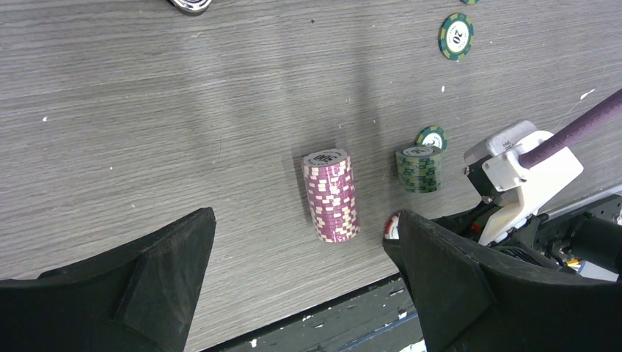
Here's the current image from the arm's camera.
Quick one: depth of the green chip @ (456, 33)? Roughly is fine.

288 mm

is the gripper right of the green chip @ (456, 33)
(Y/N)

N

